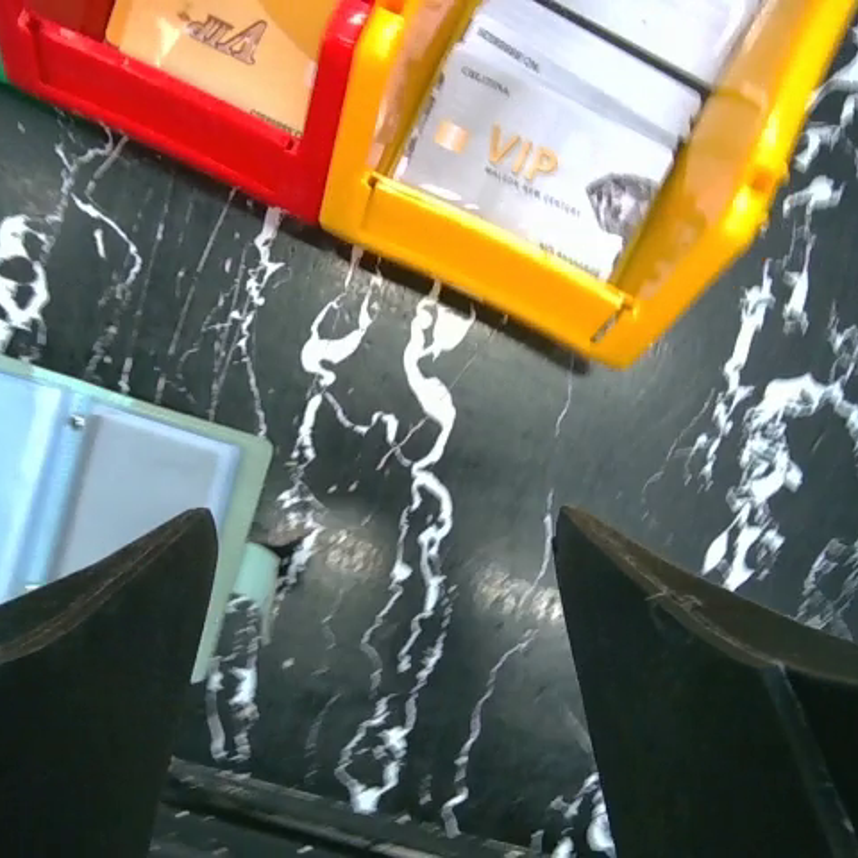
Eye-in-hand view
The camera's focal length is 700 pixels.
Query: If each half of the frame held a separate inventory, which half's inventory, left or right, would contain the red bin near <177, 126>?
Result: left
Query: Is the claim 'the orange bin near <712, 199> is not on the left side of the photo' correct?
Result: yes
Query: Hand placement for shoving the tan card near <220, 43> away from the gripper: right or left side of it, from the camera's view?
Result: right
Query: If the robot grabbed the silver card near <551, 161> when it meant to grab the tan card near <220, 43>, did it err to the right or left?
Result: right
